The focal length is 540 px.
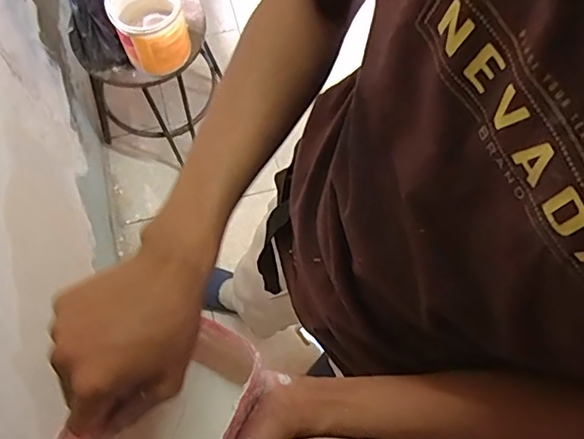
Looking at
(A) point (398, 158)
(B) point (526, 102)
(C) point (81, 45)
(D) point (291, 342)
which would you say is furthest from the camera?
(D) point (291, 342)

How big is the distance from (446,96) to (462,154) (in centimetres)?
3.1

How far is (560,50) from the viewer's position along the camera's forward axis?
0.216 metres

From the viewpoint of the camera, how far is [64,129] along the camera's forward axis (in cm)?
128.6

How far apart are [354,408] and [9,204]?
767 millimetres

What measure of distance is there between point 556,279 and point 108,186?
1611mm

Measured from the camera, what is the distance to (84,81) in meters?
1.597

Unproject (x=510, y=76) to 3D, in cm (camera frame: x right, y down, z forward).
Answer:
(9.6, -6.2, 24.4)

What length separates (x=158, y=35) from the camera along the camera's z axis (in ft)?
3.793

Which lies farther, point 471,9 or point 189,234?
point 189,234

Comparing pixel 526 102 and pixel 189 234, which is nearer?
pixel 526 102

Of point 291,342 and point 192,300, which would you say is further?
point 291,342

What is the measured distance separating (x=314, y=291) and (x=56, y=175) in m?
0.883

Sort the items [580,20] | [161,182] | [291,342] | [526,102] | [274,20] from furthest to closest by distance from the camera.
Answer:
1. [161,182]
2. [291,342]
3. [274,20]
4. [526,102]
5. [580,20]

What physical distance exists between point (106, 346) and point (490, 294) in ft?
0.742

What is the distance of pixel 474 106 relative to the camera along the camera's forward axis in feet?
0.883

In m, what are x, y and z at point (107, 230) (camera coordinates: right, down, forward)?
(-0.558, 0.035, 1.623)

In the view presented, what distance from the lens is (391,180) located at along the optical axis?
35.2cm

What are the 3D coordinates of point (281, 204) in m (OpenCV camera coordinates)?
(-0.011, -0.015, 0.572)

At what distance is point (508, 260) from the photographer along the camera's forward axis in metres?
0.285

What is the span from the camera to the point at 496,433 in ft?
1.256

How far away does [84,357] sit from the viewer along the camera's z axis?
0.311 meters

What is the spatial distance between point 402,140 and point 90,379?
0.233 m
